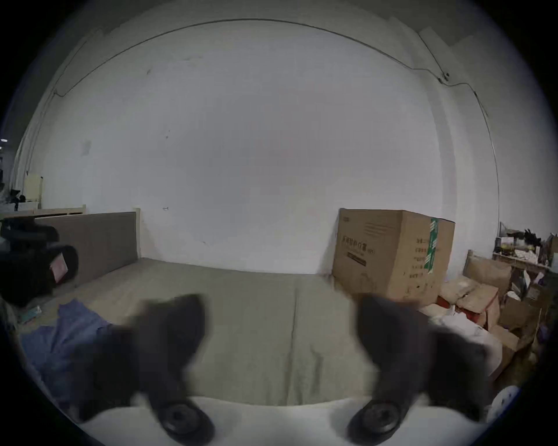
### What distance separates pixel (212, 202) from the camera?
104.0cm

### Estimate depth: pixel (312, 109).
101.2cm

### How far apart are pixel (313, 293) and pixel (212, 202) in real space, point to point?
84.5cm

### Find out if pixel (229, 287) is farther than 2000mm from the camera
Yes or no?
no

